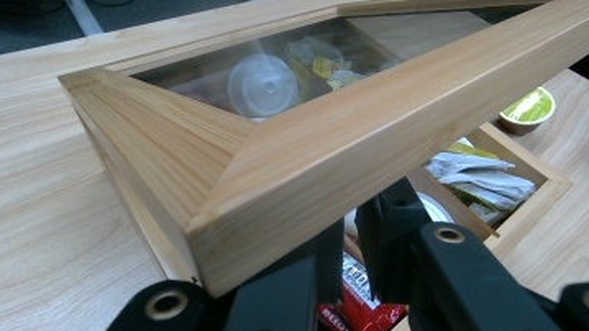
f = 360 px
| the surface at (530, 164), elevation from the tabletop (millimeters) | 75 |
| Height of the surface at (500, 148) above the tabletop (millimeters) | 72 |
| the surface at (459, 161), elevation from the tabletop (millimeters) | 75 |
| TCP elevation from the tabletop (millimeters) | 142 |
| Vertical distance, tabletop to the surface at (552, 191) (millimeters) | 74 |
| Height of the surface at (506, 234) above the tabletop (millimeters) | 74 |
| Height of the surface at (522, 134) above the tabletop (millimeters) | 0 |
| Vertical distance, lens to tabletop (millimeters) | 231 |
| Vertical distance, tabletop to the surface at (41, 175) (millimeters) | 0 |
